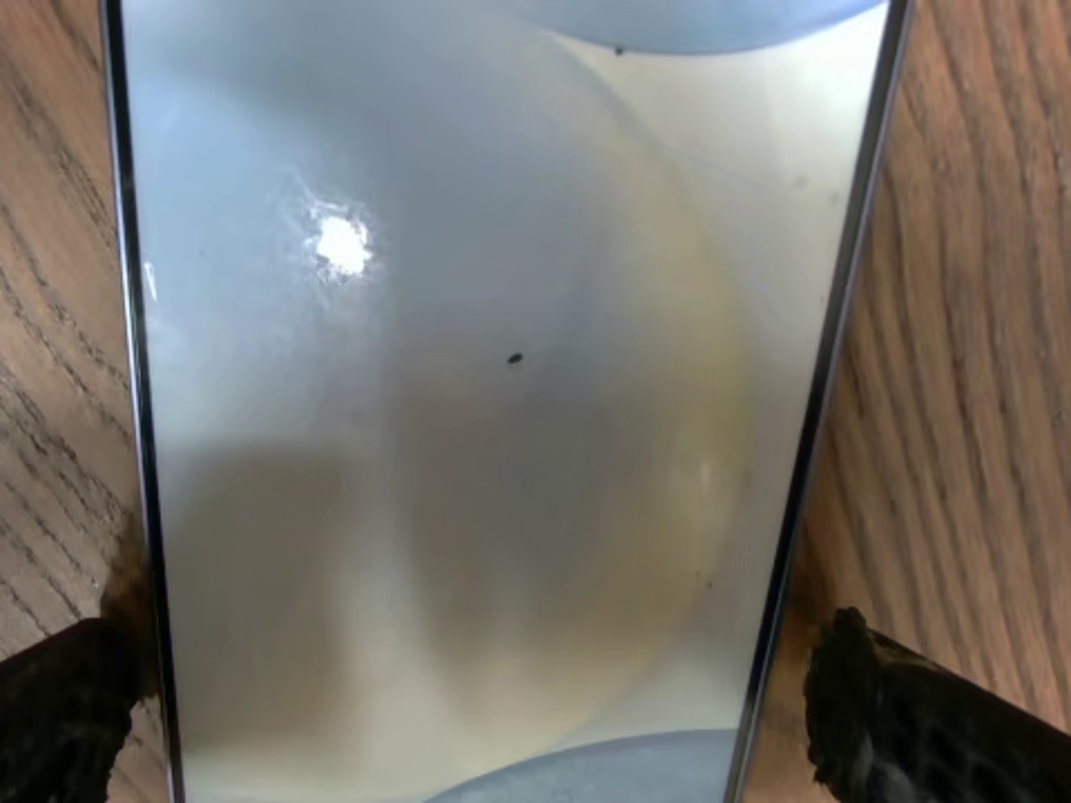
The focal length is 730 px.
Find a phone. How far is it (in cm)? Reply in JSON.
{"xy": [491, 210], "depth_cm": 7.9}
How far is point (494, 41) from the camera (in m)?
0.07
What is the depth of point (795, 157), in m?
0.08
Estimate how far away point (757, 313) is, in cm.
8.4
